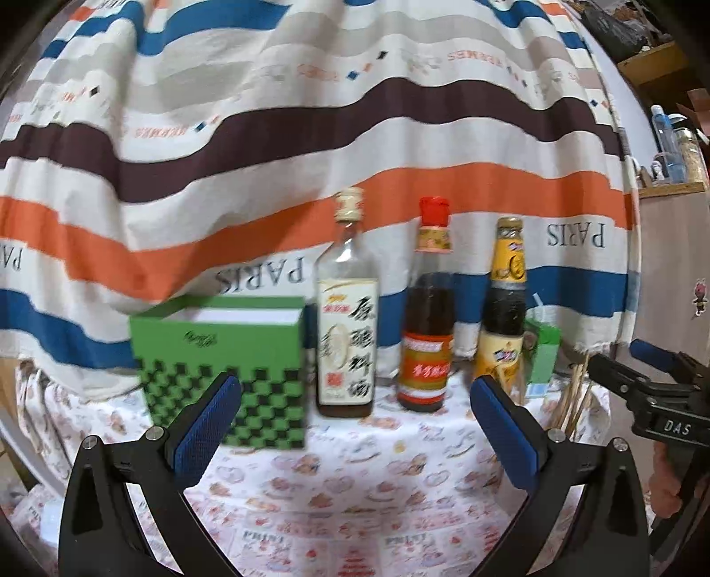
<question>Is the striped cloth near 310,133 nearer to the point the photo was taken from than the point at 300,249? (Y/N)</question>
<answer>Y</answer>
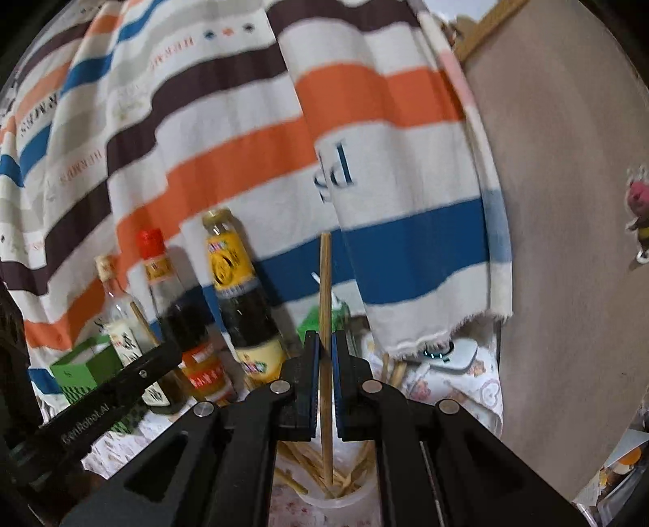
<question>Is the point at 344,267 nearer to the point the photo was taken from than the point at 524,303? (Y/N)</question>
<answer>N</answer>
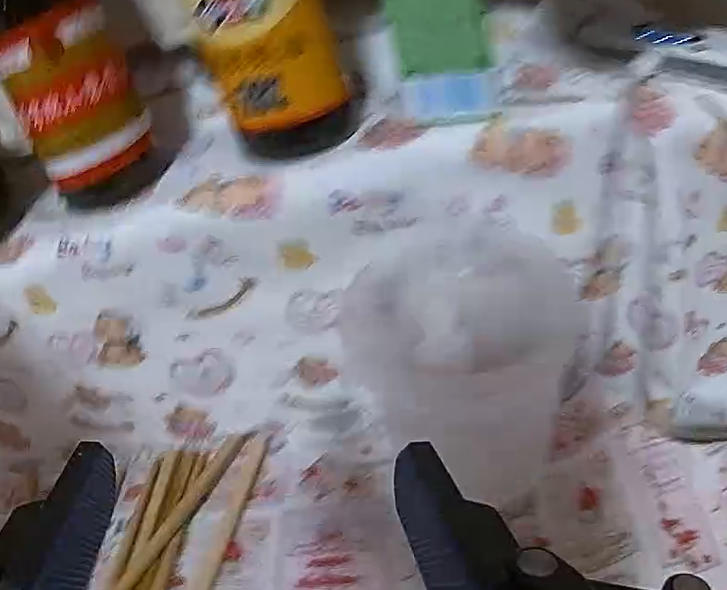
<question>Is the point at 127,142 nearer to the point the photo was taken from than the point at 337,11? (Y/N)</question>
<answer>Y</answer>
